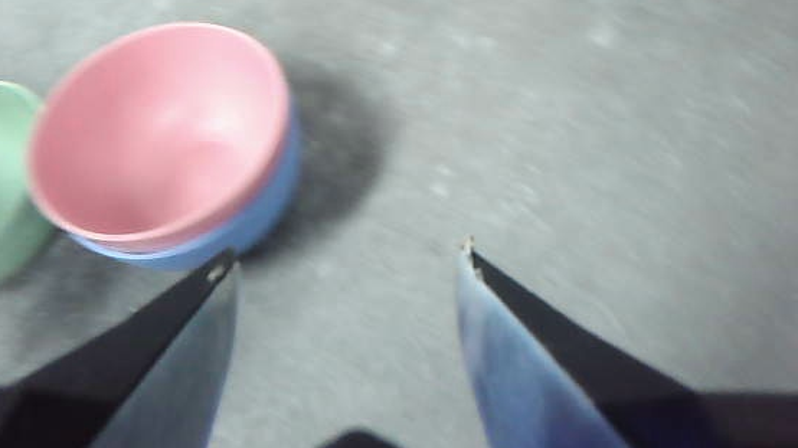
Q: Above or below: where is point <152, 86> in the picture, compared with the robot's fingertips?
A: In the picture, point <152, 86> is above the robot's fingertips.
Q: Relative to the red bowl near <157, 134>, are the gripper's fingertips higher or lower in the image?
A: In the image, the gripper's fingertips appear lower than the red bowl near <157, 134>.
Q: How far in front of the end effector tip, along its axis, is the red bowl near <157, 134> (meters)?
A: 0.288 m in the pointing direction.
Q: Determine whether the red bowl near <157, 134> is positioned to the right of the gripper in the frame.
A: no
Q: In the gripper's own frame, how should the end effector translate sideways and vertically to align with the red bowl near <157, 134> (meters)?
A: Move the gripper 0.126 m to the left and 0.081 m down.
